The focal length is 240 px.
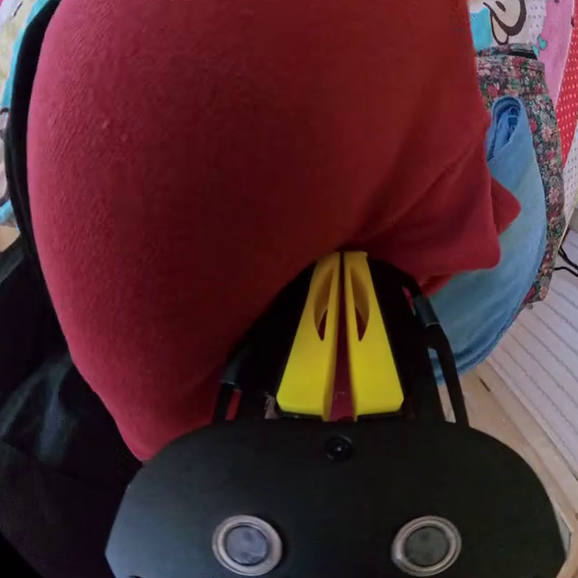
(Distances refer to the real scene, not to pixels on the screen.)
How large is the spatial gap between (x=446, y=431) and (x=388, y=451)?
0.049 ft

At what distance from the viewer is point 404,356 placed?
0.225ft

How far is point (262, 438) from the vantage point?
0.169 ft

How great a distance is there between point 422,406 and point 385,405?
10 mm

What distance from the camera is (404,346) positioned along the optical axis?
71 millimetres

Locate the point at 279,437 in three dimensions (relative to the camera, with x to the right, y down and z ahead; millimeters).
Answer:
(-3, 34, 51)

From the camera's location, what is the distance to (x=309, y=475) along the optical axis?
0.144 ft

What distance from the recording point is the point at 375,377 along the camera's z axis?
2.57 inches

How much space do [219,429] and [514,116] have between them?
318 millimetres

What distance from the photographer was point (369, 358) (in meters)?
0.070

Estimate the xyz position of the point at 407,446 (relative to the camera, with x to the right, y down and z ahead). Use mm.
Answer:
(24, 36, 44)

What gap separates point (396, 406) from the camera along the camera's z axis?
58mm

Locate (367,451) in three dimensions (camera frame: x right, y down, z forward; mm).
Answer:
(15, 36, 46)

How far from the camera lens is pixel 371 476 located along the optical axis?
41 millimetres

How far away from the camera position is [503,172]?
5.79 inches
